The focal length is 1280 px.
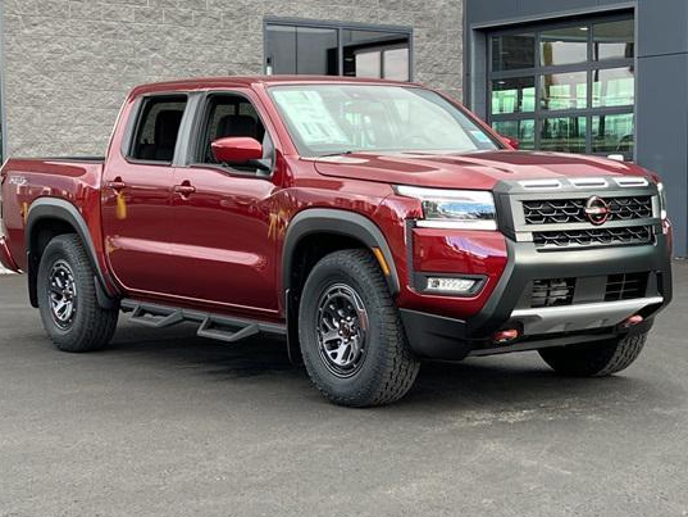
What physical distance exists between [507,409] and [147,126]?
340 cm

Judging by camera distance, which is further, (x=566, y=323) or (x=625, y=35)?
(x=625, y=35)

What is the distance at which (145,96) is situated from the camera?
8783mm

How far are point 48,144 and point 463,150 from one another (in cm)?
999

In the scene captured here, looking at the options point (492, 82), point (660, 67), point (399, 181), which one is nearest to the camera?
point (399, 181)

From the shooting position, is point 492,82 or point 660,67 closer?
point 660,67

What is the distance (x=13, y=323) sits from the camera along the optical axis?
1097 centimetres

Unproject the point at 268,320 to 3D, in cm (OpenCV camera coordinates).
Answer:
(-45, 36, 753)

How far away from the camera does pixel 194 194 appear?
786cm

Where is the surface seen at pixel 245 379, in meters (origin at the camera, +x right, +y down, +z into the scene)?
(-0.61, 0.75, 7.93)

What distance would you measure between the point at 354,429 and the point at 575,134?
13049 millimetres

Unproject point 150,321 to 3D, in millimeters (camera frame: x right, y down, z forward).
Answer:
(-1254, 407, 8295)

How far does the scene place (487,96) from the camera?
20474mm

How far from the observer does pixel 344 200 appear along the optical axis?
6792 mm

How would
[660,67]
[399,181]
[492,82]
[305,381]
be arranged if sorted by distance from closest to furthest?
1. [399,181]
2. [305,381]
3. [660,67]
4. [492,82]

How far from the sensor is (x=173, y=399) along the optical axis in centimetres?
724

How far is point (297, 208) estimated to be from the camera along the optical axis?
23.3ft

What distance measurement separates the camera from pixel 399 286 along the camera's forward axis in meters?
6.48

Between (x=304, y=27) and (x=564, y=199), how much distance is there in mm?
12813

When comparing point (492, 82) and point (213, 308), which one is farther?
point (492, 82)

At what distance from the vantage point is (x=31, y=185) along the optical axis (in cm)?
940

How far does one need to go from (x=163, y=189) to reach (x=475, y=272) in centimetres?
262

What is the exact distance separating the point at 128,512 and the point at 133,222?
149 inches
